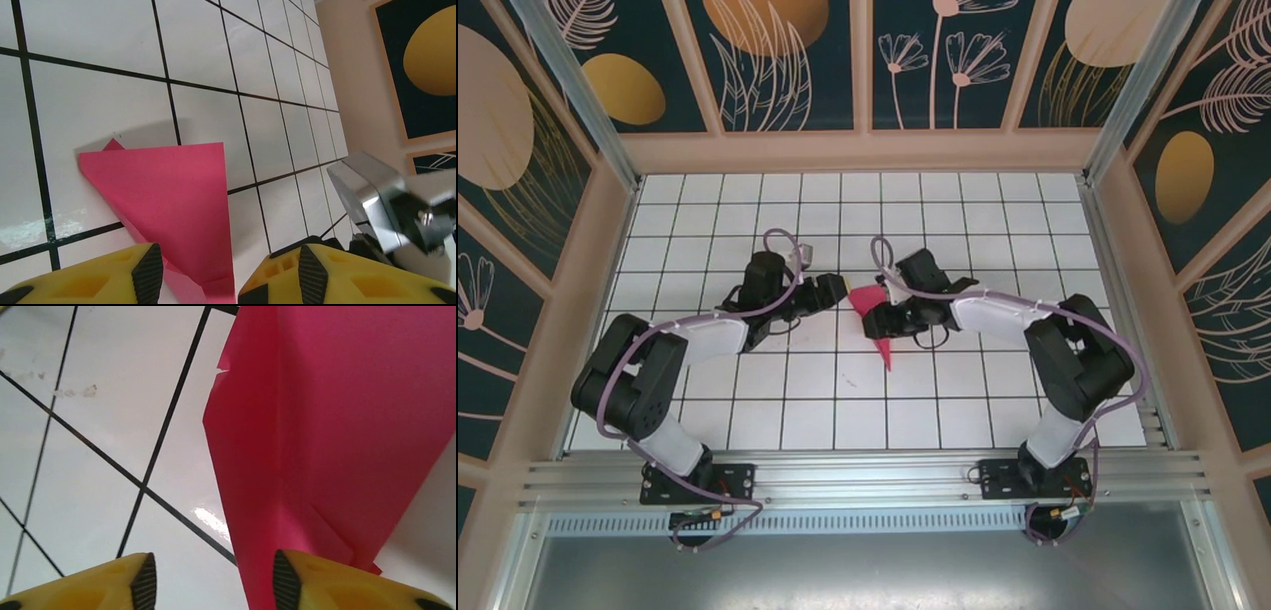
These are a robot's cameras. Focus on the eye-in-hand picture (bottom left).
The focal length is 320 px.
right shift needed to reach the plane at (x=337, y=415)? Yes.
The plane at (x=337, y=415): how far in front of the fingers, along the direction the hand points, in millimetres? That'd be 41 mm.
